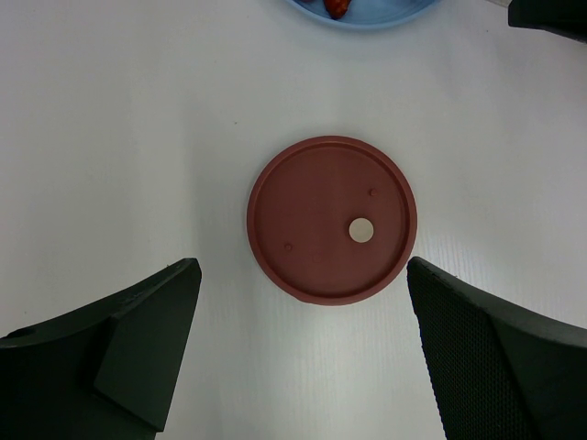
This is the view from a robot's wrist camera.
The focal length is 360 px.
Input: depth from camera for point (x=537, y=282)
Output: 31.5 centimeters.
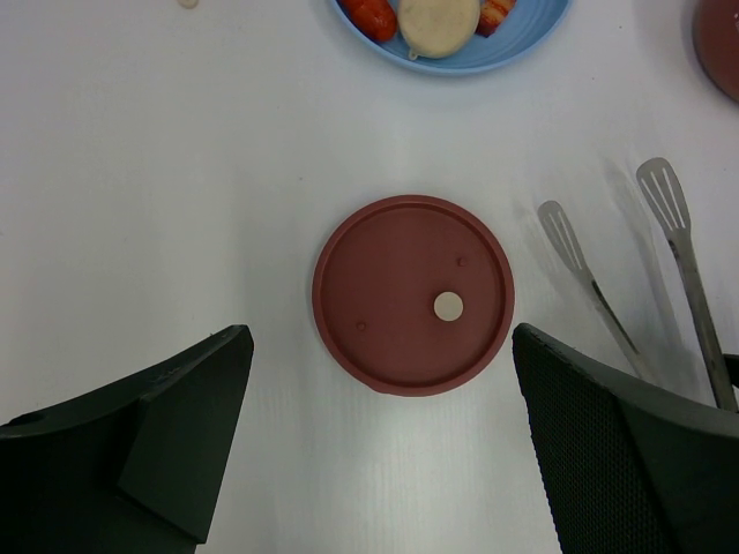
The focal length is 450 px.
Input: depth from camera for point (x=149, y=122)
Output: 34.3 centimeters.
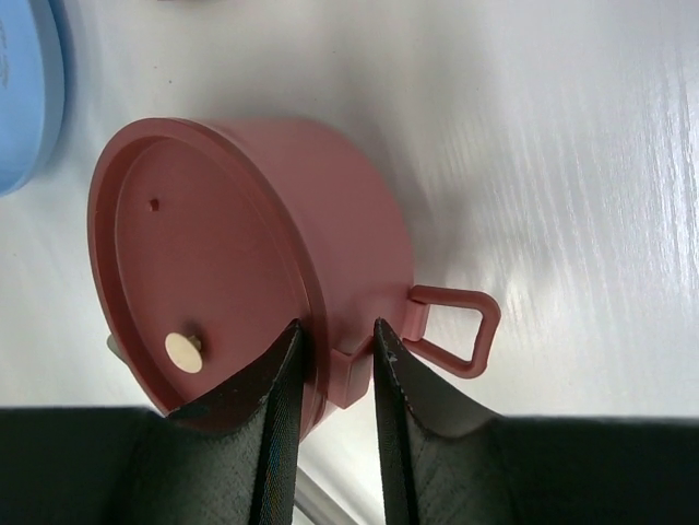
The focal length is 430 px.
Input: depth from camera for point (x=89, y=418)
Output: 3.4 centimeters.
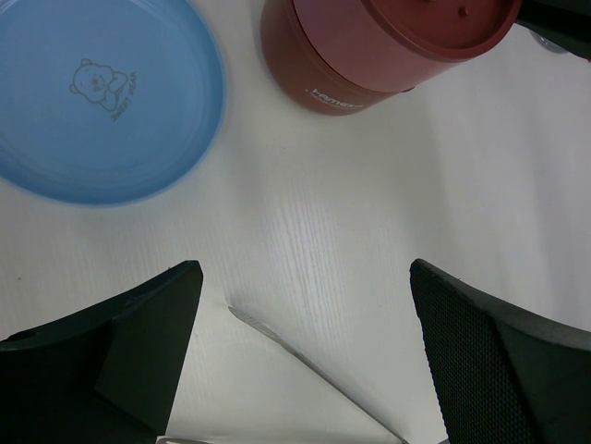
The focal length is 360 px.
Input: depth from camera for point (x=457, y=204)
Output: 43.3 centimeters.
